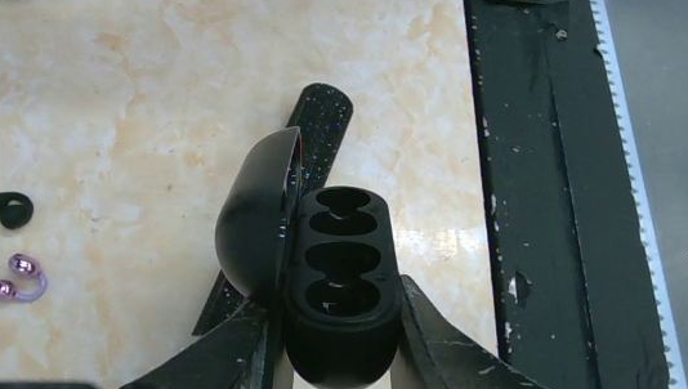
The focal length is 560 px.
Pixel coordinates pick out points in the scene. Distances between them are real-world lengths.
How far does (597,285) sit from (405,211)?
0.146 meters

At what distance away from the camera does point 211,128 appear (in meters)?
0.393

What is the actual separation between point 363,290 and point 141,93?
0.332m

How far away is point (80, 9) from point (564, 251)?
15.59 inches

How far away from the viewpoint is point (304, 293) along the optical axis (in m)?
0.107

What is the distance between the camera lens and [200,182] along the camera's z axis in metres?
0.375

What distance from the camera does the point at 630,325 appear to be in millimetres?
383

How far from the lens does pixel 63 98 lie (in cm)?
38.1

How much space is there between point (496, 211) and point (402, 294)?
0.987 ft

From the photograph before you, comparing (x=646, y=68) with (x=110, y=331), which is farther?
(x=646, y=68)

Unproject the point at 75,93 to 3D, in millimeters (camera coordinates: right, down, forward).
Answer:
(-186, -70, 385)

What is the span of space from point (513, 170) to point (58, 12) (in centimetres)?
35.6

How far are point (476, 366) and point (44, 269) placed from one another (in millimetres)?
322

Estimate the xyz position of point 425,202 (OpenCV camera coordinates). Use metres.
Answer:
(0.058, 0.006, 0.400)

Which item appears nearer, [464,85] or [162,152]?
[162,152]

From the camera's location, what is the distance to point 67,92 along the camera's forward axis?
38.4 cm

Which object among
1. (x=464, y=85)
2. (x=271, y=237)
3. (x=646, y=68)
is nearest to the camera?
(x=271, y=237)

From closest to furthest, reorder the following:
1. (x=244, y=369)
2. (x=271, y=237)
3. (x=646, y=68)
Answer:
1. (x=244, y=369)
2. (x=271, y=237)
3. (x=646, y=68)

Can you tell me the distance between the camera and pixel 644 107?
467mm

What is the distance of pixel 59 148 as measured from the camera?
0.367 metres

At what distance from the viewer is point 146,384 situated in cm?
7.5

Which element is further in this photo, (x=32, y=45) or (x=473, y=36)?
(x=473, y=36)

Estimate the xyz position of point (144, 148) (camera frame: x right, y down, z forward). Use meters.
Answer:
(-0.135, -0.031, 0.377)
